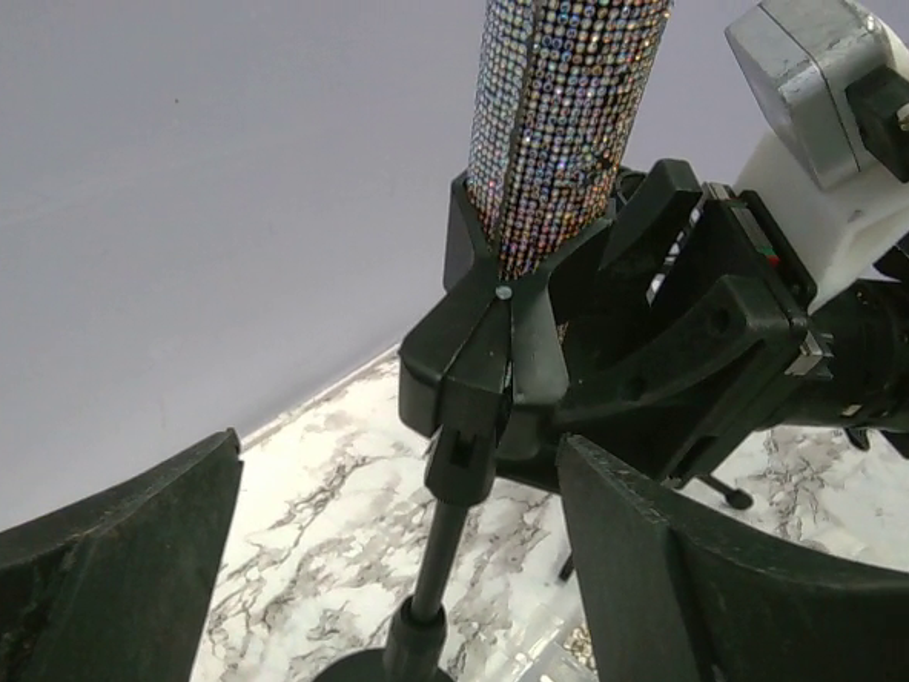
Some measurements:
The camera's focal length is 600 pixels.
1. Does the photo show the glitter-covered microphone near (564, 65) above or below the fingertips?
above
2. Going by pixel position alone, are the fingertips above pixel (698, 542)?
yes
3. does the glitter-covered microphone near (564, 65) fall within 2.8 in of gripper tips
no
